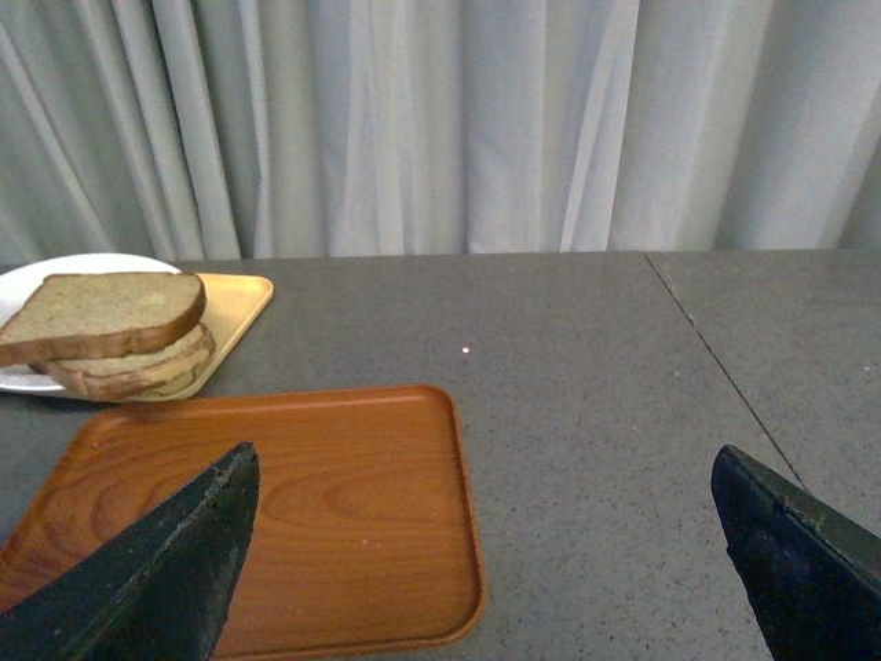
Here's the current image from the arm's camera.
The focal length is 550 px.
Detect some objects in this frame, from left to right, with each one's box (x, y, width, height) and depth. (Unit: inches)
white curtain: [0, 0, 881, 263], 24.5 in
white plate: [0, 253, 179, 139], 23.1 in
brown wooden tray: [0, 386, 486, 274], 14.1 in
bread sandwich: [0, 273, 216, 128], 17.0 in

